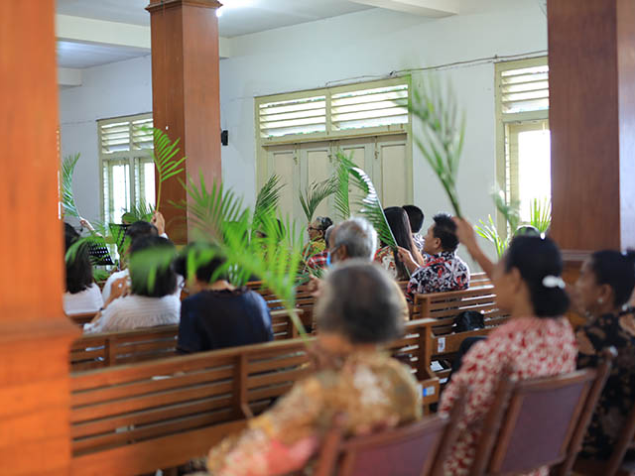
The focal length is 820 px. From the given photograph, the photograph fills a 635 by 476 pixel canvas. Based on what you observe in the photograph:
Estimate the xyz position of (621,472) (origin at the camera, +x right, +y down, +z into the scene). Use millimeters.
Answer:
(1034, 798, 2801)

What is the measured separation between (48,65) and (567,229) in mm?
2686

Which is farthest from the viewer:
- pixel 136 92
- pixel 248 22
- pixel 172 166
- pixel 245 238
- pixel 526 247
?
pixel 136 92

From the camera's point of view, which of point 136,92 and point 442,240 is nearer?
point 442,240

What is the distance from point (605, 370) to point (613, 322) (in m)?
0.48

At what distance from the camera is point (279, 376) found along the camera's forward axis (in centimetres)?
298

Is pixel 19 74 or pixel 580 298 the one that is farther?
pixel 580 298

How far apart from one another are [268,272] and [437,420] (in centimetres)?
92

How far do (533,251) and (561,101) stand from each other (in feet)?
5.60

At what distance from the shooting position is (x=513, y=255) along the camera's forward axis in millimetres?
2587

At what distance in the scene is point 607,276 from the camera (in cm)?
290

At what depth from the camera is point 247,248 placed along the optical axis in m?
3.06

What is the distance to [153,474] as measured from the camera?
3473mm

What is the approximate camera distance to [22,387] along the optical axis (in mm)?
2154

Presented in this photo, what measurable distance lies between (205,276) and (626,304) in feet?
5.16

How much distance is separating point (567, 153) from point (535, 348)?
5.89ft

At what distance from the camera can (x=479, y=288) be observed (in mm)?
4866

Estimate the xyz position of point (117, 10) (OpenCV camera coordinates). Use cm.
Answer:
(-222, -253, 908)

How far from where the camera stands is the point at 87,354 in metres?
3.25

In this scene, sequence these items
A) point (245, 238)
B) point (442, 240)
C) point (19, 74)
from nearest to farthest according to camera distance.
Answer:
1. point (19, 74)
2. point (245, 238)
3. point (442, 240)

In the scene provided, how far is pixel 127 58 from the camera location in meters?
11.7

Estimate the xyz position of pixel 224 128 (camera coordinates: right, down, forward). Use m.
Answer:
(-1.22, -1.44, 10.74)
